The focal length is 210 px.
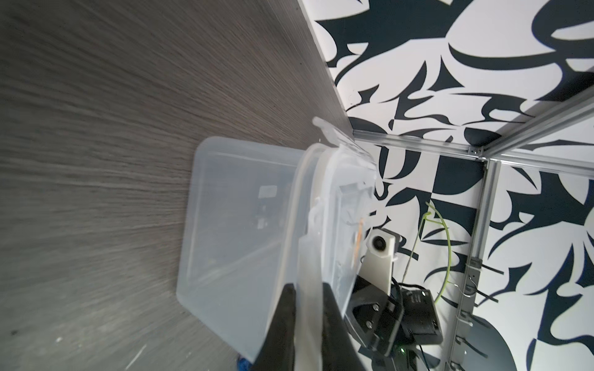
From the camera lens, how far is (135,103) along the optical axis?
0.11 meters

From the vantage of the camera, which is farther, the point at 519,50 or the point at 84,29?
the point at 519,50

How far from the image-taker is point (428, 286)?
0.70m

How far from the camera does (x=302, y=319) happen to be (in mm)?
79

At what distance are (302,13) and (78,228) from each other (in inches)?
11.65

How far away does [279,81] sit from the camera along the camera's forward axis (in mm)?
242

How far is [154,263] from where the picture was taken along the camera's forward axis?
0.14 metres

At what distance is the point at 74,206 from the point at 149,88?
6.7 cm

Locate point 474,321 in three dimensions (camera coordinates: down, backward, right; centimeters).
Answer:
(41.7, -64.7, 53.9)

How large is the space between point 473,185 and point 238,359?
796 millimetres

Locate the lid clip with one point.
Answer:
(310, 257)

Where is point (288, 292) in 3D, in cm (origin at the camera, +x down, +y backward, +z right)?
(4.4, -8.5, -0.5)

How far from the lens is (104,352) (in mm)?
123

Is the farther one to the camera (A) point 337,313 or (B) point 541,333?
(B) point 541,333

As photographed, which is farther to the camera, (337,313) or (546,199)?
(546,199)

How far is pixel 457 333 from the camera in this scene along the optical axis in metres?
0.65

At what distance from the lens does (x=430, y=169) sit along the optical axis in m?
0.73

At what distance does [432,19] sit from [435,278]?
716mm
